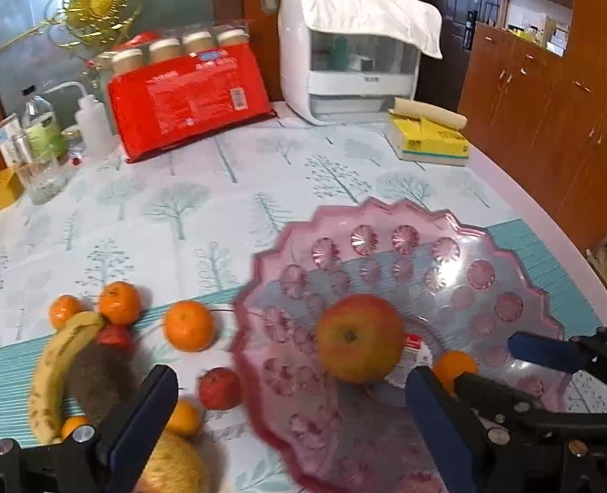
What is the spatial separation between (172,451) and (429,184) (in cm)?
47.0

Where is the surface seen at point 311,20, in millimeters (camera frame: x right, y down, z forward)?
(17, -356, 401)

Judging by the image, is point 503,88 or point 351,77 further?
point 503,88

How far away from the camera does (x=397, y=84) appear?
54.4 cm

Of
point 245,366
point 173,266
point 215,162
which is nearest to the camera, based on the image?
point 245,366

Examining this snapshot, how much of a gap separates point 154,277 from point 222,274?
0.076m

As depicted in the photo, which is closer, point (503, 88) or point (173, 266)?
point (173, 266)

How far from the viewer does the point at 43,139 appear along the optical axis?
0.444 meters

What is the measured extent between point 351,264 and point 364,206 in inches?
2.23

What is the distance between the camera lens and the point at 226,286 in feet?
1.004

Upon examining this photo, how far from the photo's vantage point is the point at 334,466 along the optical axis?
0.510ft

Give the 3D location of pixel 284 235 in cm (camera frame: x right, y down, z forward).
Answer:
(-1.6, -0.9, 26.1)

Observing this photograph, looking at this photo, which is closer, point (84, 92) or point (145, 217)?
point (145, 217)

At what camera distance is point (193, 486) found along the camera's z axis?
0.140 meters

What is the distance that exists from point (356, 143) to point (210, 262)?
0.345 m

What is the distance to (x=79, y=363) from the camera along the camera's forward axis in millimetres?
182

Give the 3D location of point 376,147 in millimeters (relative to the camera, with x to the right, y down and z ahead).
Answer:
(129, -176, 530)

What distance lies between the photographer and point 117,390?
0.592 ft

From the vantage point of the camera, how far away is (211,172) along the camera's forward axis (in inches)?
17.92

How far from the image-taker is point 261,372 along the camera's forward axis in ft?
0.620

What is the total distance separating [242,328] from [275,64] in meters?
0.623

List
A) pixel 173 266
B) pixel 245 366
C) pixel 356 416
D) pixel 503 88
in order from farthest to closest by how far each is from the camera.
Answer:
pixel 503 88, pixel 173 266, pixel 356 416, pixel 245 366

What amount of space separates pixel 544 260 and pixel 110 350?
0.528 m
